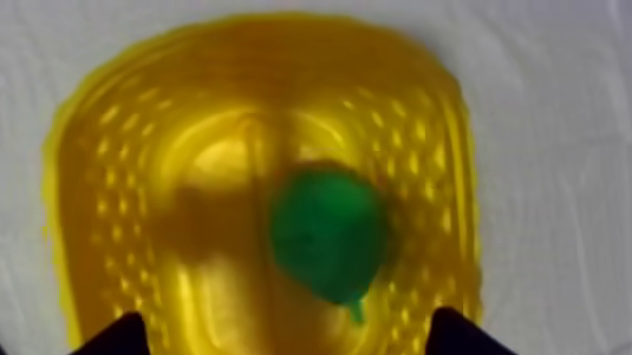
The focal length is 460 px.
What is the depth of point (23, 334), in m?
0.28
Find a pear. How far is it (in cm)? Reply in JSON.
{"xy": [331, 234], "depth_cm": 25.6}
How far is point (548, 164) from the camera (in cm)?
29.5
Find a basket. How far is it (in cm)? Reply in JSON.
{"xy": [97, 177], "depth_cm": 20.2}
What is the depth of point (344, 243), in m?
0.26
